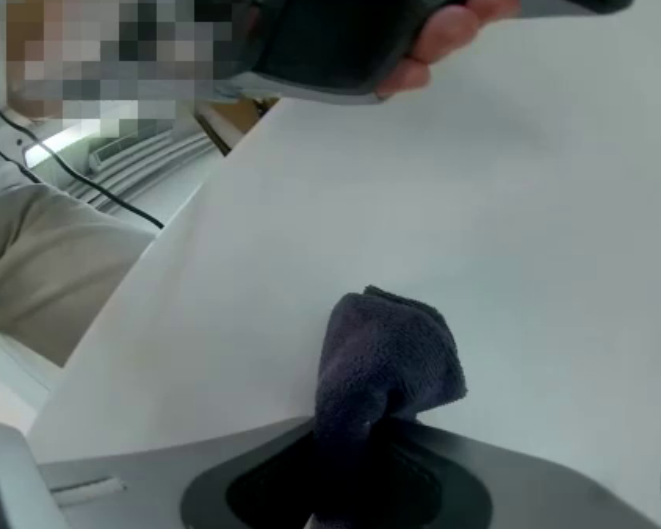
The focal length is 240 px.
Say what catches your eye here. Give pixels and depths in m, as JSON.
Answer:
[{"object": "dark cloth", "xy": [384, 349], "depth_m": 0.084}]

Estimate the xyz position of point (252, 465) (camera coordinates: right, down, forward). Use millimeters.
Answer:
(-24, 58, 53)

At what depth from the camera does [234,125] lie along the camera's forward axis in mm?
289

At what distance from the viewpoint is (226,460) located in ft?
0.177

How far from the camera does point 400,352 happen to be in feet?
0.273

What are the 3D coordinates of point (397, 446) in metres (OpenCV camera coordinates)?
(0.023, 0.064, 0.067)

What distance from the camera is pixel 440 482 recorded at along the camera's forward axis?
0.043 m

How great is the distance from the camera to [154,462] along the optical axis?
0.149 feet

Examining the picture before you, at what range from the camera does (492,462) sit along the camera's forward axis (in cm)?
4.6

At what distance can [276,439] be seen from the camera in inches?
2.81

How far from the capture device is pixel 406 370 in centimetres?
8.1
